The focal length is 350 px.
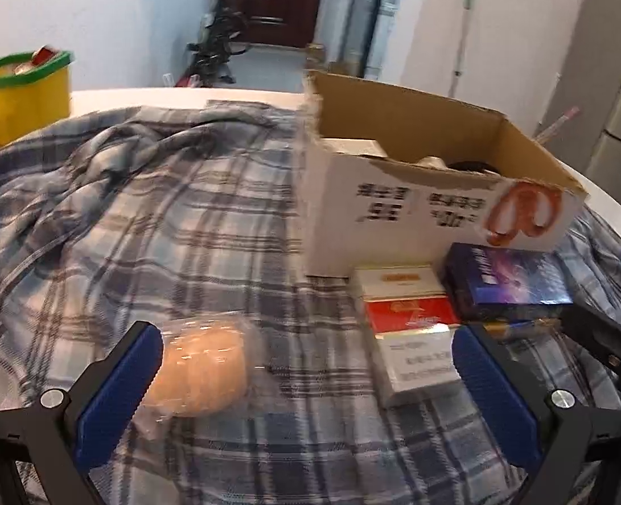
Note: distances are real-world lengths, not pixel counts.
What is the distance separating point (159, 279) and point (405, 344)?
14.8 centimetres

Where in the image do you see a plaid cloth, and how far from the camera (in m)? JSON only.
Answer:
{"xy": [139, 225], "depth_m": 0.233}

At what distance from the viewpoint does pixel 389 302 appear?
19.6 centimetres

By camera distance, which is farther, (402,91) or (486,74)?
(486,74)

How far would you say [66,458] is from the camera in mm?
46

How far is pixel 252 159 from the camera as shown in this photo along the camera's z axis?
321 millimetres

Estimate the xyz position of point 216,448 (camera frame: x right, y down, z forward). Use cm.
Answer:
(-4.4, 9.3, 14.2)

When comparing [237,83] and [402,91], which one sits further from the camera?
[237,83]

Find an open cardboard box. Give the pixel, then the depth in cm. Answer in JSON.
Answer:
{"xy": [429, 202], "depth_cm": 19.4}

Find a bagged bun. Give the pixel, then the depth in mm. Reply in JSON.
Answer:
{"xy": [201, 368], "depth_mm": 136}

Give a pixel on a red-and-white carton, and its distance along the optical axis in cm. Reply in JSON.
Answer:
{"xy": [409, 328], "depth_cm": 18.5}

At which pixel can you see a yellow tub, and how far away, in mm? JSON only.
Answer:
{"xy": [19, 100], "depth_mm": 239}

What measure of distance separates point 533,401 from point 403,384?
9.9 centimetres

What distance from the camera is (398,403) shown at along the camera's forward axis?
170 millimetres

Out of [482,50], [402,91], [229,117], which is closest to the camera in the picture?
[402,91]

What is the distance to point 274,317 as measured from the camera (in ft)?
0.666

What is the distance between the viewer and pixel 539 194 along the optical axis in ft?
0.642

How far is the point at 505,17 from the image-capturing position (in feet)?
3.872

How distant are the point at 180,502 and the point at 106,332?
94 mm

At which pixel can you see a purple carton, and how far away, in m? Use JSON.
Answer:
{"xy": [503, 288], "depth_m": 0.193}

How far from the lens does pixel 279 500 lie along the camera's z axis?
0.423 ft

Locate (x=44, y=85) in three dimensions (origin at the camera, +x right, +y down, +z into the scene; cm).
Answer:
(-27.8, -16.5, 25.2)

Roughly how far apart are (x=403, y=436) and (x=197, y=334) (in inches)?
4.53
